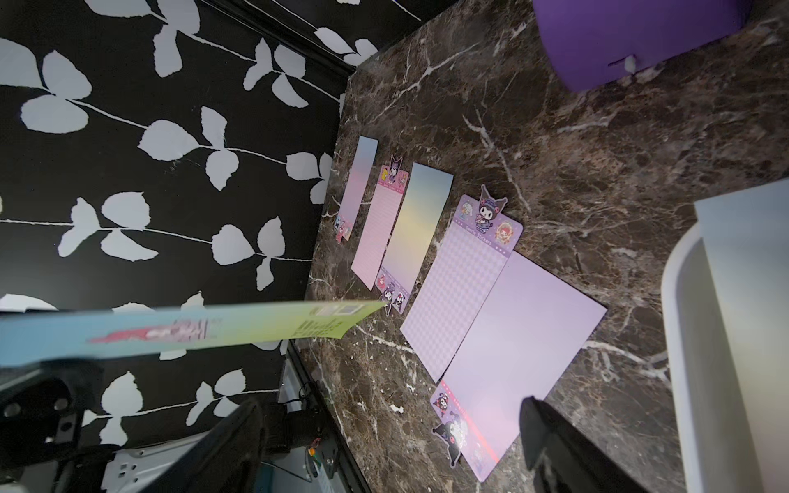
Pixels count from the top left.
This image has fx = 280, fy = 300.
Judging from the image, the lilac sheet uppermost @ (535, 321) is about 20.1 cm long.
